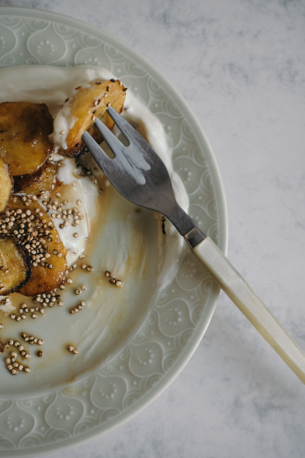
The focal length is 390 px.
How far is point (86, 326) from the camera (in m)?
0.201
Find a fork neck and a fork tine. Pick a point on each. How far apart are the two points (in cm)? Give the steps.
Fork neck: pixel (186, 226), depth ≈ 18.6 cm
Fork tine: pixel (97, 152), depth ≈ 18.0 cm
Difference across the image ≈ 5.3 cm
Depth difference = 18.6 - 18.0 = 0.6 cm
Total distance = √(difference across the image² + depth difference²) = √(5.3² + 0.6²) = 5.3 cm
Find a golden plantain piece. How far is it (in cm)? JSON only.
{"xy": [86, 114], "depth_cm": 16.9}
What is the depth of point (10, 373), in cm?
19.5
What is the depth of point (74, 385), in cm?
19.0
